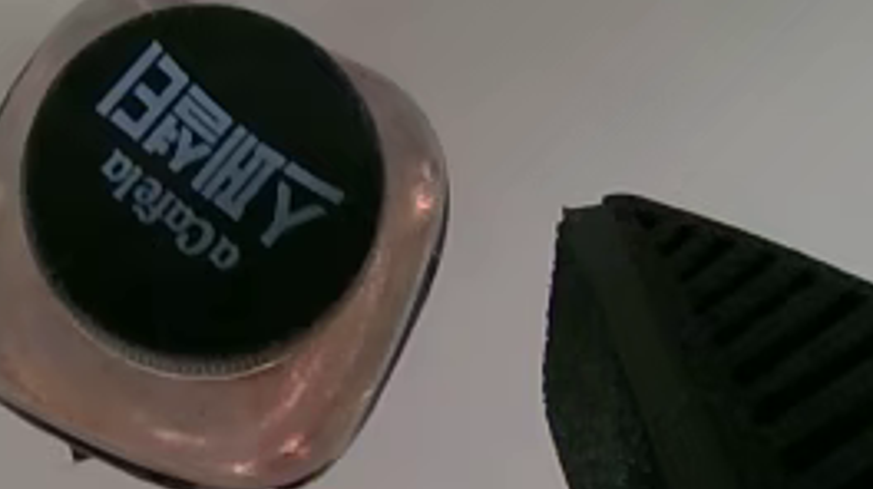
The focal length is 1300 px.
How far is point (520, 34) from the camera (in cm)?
31.9
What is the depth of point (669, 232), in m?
0.11
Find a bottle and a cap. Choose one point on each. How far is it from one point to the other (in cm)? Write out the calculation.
Bottle: at (186, 256), depth: about 13.0 cm
Cap: at (203, 156), depth: about 13.3 cm
Difference across the image: about 1.0 cm
Depth difference = 13.3 - 13.0 = 0.3 cm
Straight-line distance = sqrt(difference across the image^2 + depth difference^2) = sqrt(1.0^2 + 0.3^2) = 1.0 cm
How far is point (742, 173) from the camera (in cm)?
31.5
